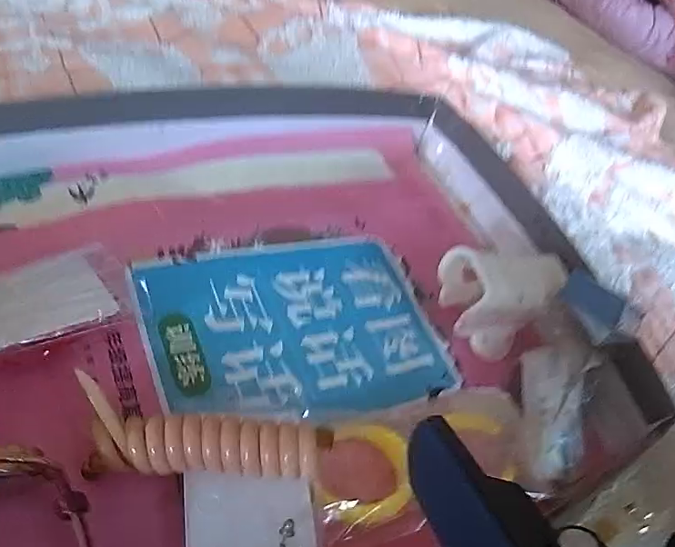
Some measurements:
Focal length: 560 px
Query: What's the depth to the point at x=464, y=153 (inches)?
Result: 12.6 inches.
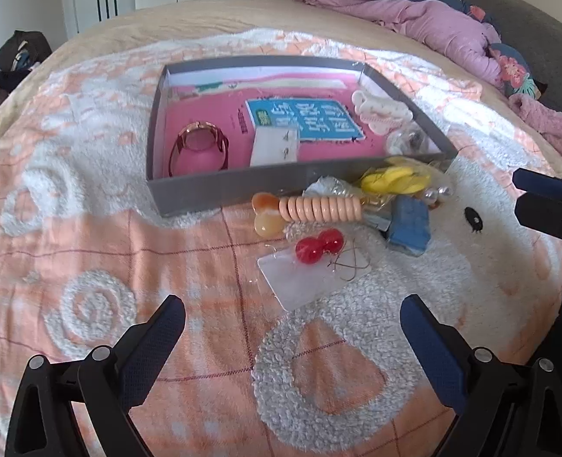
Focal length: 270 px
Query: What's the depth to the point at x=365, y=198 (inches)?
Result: 6.8 inches.
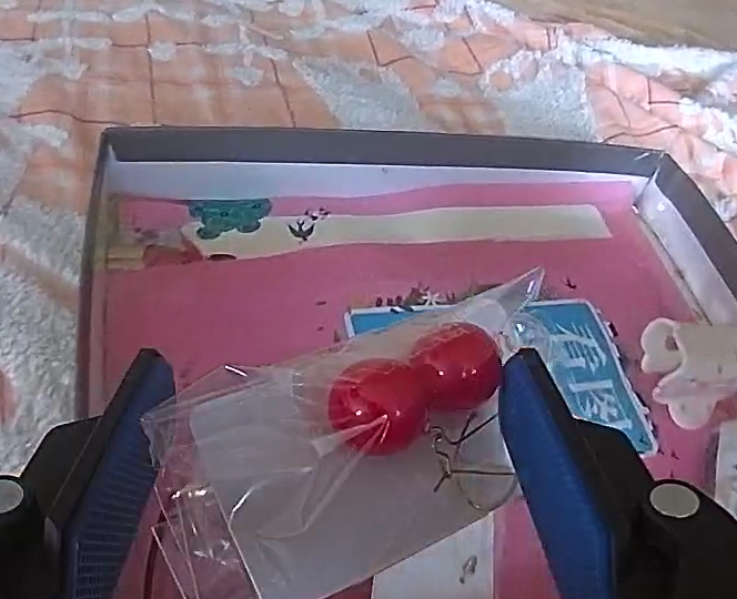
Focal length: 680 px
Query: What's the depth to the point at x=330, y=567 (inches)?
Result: 4.3 inches.
